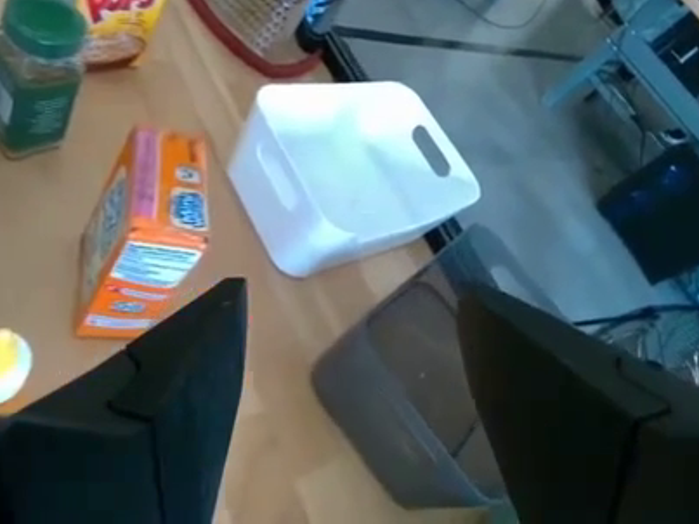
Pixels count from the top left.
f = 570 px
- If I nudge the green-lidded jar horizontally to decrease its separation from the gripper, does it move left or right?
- Right.
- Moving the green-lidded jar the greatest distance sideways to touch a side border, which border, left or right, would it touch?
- Right.
